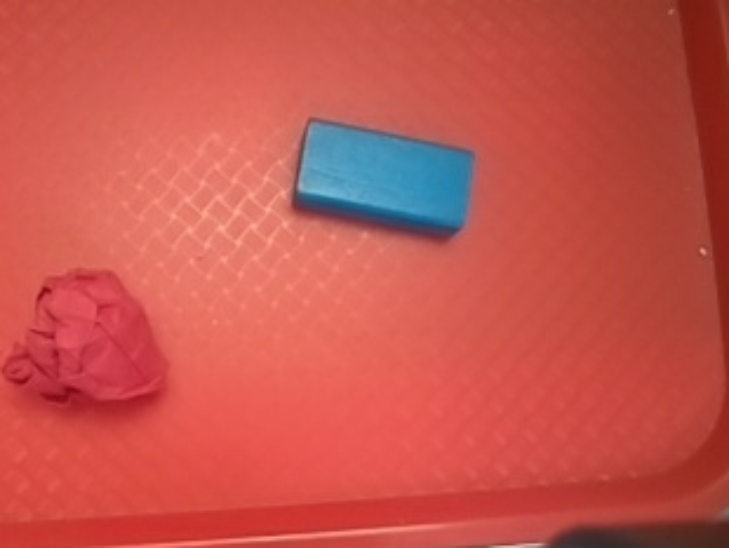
Question: Depth comparison between the dark red wrinkly cloth ball at pixel [88, 337] and the blue block at pixel [386, 172]: which is farther?
Answer: The blue block.

Question: Find the distance between the spot at [142, 215] and the camera. (Unit: inches)
Answer: Approx. 10.9 in.

Question: Can you measure the tray at pixel [236, 520] to the dark red wrinkly cloth ball at pixel [88, 337]? (Unit: inches)
Answer: Approx. 3.2 in.

Question: Need depth of the tray at pixel [236, 520] from the camera. (Unit: inches)
Answer: Approx. 10.1 in.

